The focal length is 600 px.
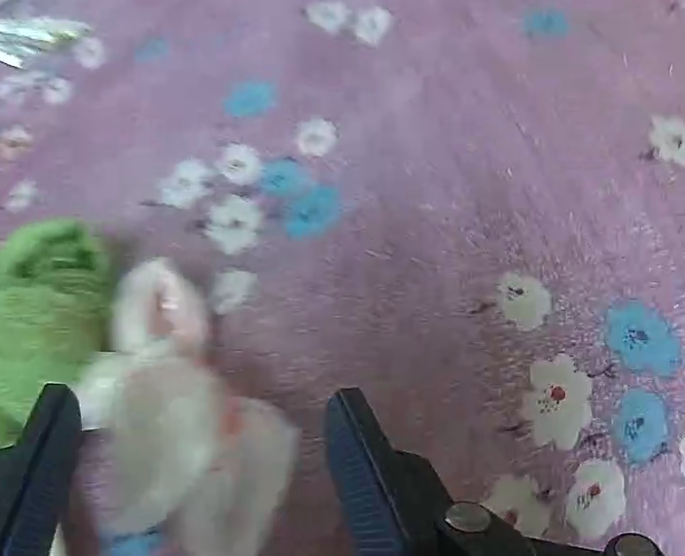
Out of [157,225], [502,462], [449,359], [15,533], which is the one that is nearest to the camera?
[15,533]

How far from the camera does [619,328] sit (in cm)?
17.1

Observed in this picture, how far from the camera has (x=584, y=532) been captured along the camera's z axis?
0.142 m

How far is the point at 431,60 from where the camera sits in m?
0.260

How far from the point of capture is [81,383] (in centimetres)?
14.6

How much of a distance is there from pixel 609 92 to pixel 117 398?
0.708 feet

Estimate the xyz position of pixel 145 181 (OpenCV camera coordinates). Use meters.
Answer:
(-0.090, -0.045, 0.261)

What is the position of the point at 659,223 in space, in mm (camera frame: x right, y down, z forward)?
(112, -17, 186)

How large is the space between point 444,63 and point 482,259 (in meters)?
0.107

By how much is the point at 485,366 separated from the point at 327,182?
0.328ft

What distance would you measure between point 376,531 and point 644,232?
0.150 metres

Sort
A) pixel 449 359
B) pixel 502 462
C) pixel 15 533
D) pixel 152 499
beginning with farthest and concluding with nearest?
pixel 449 359
pixel 502 462
pixel 152 499
pixel 15 533

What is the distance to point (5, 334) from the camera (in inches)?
5.67

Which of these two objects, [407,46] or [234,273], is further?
[407,46]

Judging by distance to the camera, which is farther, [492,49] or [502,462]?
[492,49]

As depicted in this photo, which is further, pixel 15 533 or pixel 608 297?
pixel 608 297

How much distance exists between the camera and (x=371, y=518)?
0.293 feet

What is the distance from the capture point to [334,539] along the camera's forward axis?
0.157m

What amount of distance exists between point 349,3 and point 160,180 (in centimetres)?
14.6

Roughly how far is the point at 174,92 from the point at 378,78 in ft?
0.362

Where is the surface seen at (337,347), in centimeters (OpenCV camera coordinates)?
(-0.1, 2.2, 19.2)

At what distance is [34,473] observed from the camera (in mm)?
80

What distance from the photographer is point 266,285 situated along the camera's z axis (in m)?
0.213
